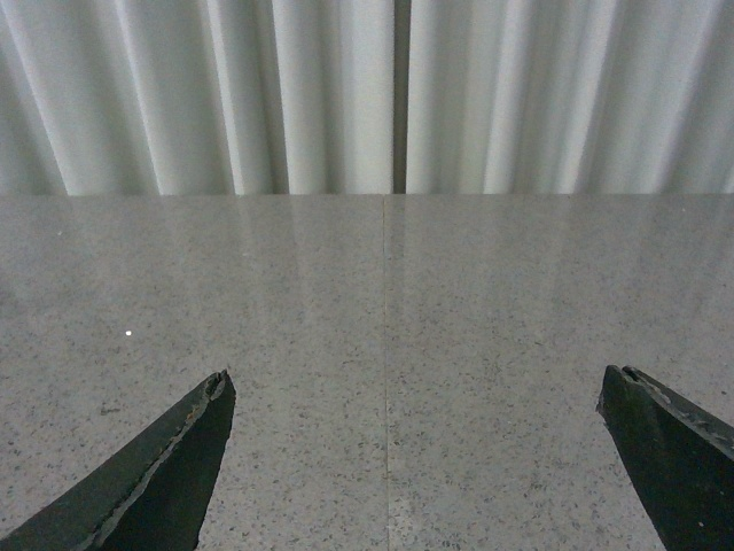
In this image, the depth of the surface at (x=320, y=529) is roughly 24 cm.
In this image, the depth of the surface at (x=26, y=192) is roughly 74 cm.
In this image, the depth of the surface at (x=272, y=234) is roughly 57 cm.
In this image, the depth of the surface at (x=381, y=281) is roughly 47 cm.
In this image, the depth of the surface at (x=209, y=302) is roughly 43 cm.
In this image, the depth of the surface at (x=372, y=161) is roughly 69 cm.
